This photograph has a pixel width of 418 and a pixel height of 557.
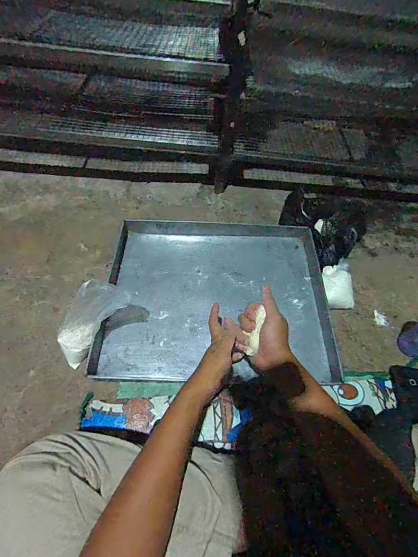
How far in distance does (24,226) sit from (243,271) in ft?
2.158

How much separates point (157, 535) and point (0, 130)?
3.867 ft

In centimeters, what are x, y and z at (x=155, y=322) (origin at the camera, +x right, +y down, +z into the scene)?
(-12.7, 10.5, 66.2)

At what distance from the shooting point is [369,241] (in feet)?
2.805

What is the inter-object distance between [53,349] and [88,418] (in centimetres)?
18.5

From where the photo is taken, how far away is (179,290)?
2.331 feet

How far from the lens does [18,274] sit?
728mm

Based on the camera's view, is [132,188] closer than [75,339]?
No

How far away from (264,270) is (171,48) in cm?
70.2

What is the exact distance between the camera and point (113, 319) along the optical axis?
2.130 ft

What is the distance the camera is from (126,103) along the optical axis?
93.7 centimetres

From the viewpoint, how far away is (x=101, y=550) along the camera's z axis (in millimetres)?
312

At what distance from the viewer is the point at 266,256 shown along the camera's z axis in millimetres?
767

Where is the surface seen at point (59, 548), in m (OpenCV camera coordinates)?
(-0.173, 0.313, 0.323)

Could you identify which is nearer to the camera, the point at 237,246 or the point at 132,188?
the point at 237,246

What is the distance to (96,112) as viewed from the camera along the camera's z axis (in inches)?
37.53

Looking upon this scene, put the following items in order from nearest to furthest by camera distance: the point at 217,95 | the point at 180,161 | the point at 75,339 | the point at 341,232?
the point at 75,339
the point at 341,232
the point at 217,95
the point at 180,161

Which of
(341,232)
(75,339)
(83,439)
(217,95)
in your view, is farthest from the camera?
(217,95)

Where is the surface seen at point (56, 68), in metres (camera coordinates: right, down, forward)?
(-0.473, -0.651, 0.864)

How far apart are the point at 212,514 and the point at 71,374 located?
38.7cm

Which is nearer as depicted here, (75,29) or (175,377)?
(175,377)

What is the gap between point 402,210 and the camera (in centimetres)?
87.8

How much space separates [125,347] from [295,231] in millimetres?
548
